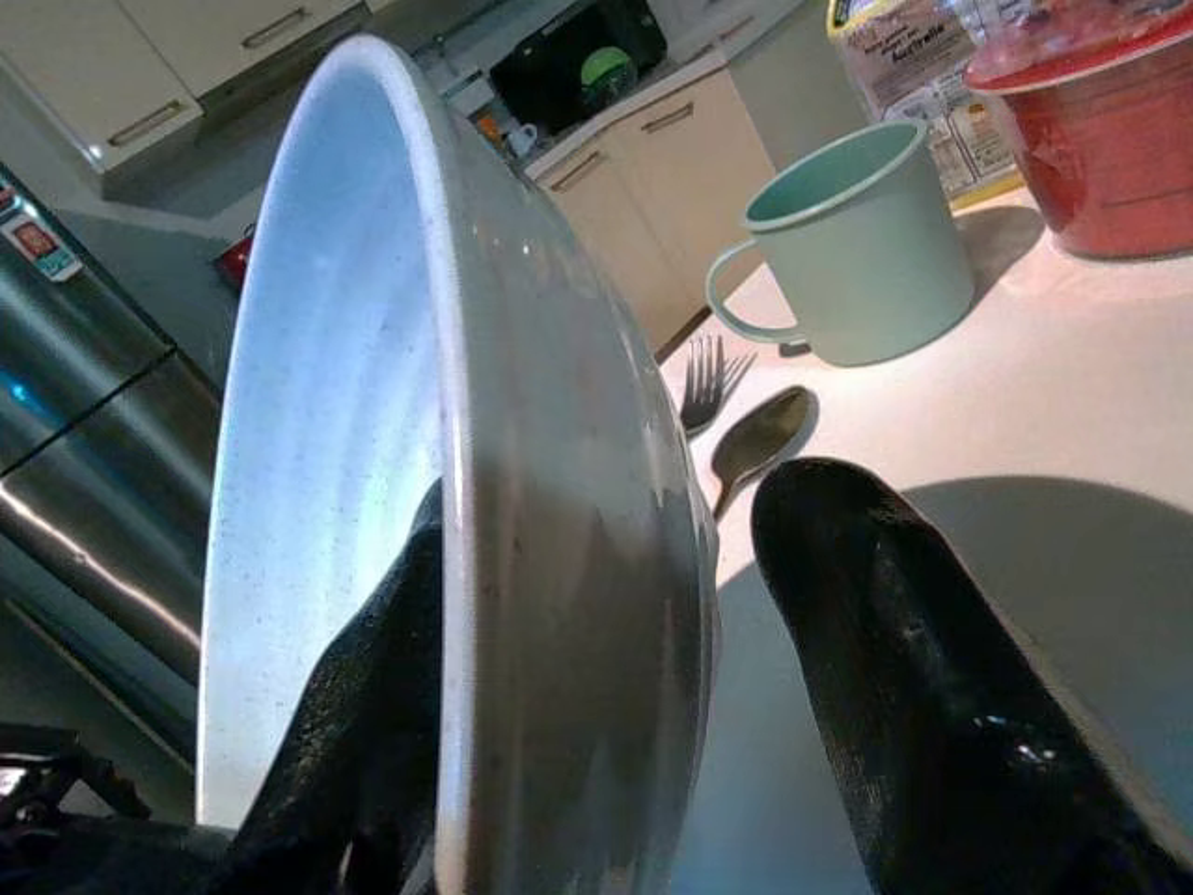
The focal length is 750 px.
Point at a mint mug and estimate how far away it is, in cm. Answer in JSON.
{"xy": [858, 252], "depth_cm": 30.6}
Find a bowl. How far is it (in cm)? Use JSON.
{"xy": [338, 429], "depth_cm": 18.8}
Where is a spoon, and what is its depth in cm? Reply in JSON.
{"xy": [755, 439], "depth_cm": 34.0}
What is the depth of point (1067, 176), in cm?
28.8
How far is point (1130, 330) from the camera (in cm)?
26.2
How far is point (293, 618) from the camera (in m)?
0.191
